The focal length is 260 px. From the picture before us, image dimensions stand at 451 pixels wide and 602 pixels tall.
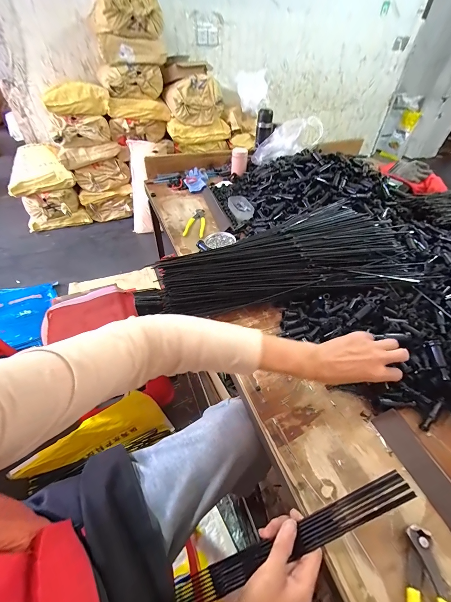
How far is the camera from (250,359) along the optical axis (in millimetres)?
353

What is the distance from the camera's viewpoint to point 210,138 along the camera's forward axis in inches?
73.35

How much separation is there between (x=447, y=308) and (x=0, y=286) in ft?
6.88

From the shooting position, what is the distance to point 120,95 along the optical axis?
5.631 feet

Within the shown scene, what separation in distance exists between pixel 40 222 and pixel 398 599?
8.266ft

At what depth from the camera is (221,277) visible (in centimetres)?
56.2

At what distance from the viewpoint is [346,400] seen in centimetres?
45.1

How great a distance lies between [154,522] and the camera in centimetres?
41.6

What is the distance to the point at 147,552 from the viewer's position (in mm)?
393

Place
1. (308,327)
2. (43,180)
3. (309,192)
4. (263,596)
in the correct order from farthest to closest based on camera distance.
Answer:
(43,180) → (309,192) → (308,327) → (263,596)

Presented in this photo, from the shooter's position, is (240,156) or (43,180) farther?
(43,180)

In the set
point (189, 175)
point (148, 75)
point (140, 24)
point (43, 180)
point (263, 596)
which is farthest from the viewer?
point (43, 180)

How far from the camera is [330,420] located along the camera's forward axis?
42.5 centimetres

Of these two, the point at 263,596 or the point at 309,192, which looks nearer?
the point at 263,596

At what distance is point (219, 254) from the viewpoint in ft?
1.89

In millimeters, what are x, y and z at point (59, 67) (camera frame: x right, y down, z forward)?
(-1184, -1666, 1872)

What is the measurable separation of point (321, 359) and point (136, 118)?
2.08 meters

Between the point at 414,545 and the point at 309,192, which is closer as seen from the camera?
the point at 414,545

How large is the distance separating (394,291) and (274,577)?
0.52 m

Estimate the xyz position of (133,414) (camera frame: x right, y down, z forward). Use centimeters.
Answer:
(-35.0, 43.4, 100.5)

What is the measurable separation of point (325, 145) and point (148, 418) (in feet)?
4.71

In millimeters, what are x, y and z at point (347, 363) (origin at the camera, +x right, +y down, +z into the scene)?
(173, 89, 370)

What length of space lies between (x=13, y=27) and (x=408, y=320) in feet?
9.07
